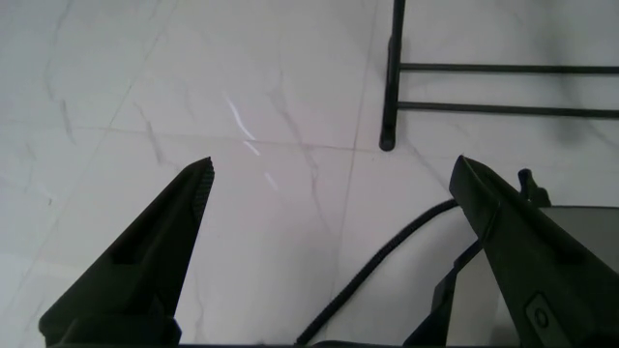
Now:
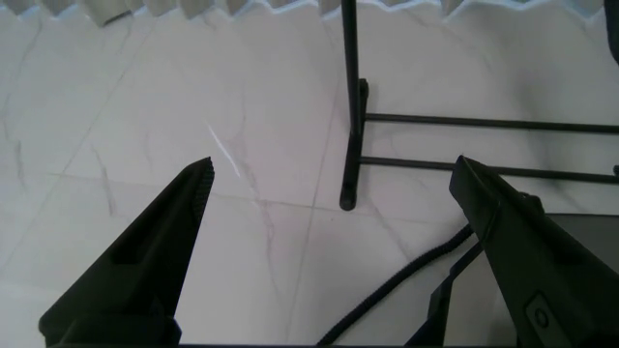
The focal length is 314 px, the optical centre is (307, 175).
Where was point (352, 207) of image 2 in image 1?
[392, 148]
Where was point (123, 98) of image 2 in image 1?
[160, 58]
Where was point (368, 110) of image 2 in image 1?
[403, 61]
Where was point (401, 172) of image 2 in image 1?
[437, 116]
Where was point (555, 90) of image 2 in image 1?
[584, 37]
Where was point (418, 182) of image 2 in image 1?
[454, 124]
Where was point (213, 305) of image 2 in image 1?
[265, 237]
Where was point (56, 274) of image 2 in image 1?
[112, 215]
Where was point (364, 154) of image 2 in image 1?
[400, 100]
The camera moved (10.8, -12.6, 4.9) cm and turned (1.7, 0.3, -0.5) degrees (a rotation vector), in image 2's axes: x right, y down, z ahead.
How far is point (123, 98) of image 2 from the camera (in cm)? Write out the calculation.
Same point in image 1: (160, 58)
Lens distortion: small
Corrected for the turn = (160, 58) rotated by (-1.7, -0.3, 0.5) degrees = (161, 67)
Disparity in x = 161 - 123 = 38 px
Pixels from centre = 161 - 307 = -146 px
Depth = (focal length * move right - pixels from centre * move ahead) / disparity = (314 * 10.8 - (-146) * 4.9) / 38 = (3391.2 - (-715.4)) / 38 = 4106.6 / 38 = 108.1 cm
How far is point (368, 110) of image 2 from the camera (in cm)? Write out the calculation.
Same point in image 1: (403, 61)
Lens distortion: small
Corrected for the turn = (403, 61) rotated by (-1.7, -0.3, 0.5) degrees = (401, 72)
Disparity in y = 72 - 110 = -38 px
Pixels from centre = 72 - 175 = -103 px
Depth = (focal length * move down - pixels from centre * move ahead) / disparity = (314 * (-12.6) - (-103) * 4.9) / (-38) = (-3956.4 - (-504.7)) / (-38) = -3451.7 / (-38) = 90.8 cm
